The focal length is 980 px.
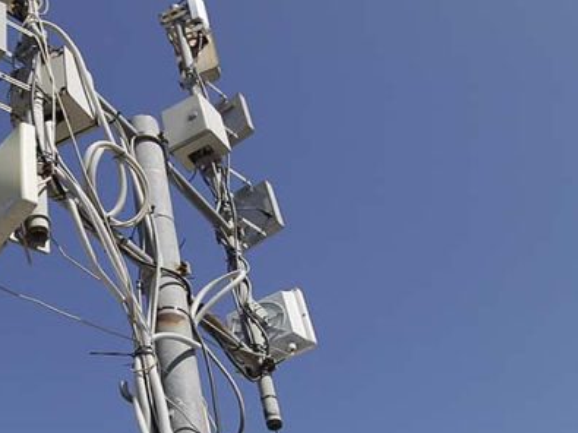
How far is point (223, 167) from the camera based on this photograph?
5296 mm

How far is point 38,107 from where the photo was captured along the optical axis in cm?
408

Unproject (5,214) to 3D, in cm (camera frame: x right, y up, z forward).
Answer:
(-105, 2, 355)

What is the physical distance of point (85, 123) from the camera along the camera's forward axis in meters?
4.32

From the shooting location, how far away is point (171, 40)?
19.4 ft

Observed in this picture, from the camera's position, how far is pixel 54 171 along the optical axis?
12.5 ft

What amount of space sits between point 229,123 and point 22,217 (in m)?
2.31

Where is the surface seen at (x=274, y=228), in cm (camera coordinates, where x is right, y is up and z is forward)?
(-10, -7, 545)

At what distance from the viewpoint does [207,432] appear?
336 centimetres

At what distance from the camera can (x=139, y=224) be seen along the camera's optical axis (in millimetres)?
3944

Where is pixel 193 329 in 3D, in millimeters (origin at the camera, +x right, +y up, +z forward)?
(-359, -422, 3667)

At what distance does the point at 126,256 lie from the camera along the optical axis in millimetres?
3854

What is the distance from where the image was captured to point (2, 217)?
356cm
